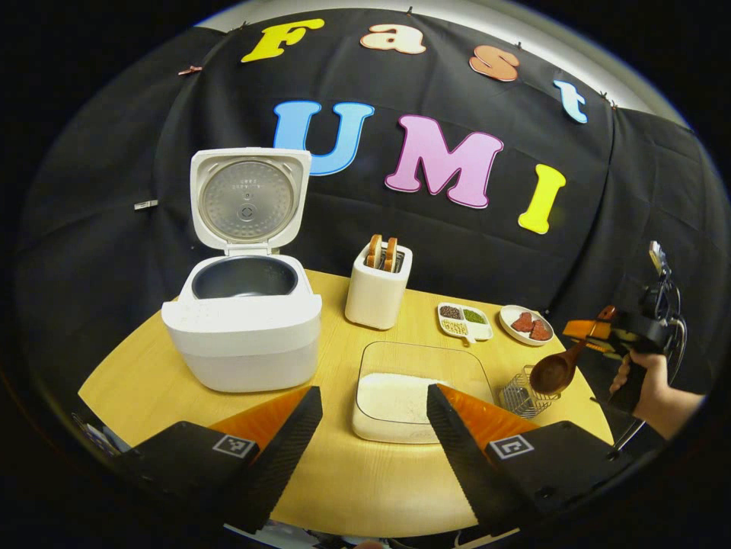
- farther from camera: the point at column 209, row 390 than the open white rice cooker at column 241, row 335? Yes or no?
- yes
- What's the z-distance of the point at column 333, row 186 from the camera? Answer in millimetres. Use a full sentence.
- The depth of the point at column 333, row 186 is 690mm.
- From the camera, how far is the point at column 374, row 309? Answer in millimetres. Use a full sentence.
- The camera sees the point at column 374, row 309 at a depth of 533mm.
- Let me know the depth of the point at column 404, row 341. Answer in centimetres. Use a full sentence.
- The depth of the point at column 404, row 341 is 53.5cm.
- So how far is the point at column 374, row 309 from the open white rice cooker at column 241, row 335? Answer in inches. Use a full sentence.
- A straight line from the point at column 374, row 309 to the open white rice cooker at column 241, row 335 would be 12.8in long.
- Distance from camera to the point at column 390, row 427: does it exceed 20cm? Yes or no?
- yes
